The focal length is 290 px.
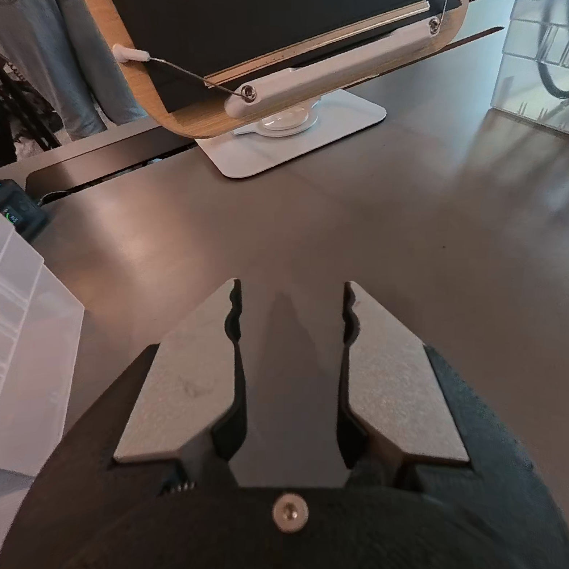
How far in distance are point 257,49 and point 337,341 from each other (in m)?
0.233

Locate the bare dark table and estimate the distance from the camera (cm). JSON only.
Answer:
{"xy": [435, 262], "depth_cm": 22.2}

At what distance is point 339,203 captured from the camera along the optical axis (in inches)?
11.34

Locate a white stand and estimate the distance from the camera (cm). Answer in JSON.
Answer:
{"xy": [303, 138], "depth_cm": 37.8}

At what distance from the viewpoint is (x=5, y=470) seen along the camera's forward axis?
0.451 feet

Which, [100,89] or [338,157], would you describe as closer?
[338,157]

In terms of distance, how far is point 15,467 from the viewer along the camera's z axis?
5.61 inches

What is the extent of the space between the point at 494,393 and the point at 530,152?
0.863 feet

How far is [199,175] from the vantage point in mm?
368

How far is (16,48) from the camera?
3.370ft

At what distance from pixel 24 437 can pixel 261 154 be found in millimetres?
338

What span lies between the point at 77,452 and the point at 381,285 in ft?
0.650

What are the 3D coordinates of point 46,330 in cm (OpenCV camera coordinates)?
(-15.6, 3.1, 19.6)

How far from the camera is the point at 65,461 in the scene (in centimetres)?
5.9

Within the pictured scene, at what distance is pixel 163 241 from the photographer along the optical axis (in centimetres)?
29.5

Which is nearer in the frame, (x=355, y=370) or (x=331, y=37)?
(x=355, y=370)

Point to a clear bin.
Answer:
(2,319)

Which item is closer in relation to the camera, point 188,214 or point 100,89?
point 188,214

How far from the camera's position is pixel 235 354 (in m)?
0.088

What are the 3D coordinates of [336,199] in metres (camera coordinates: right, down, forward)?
(0.052, -0.081, 0.292)
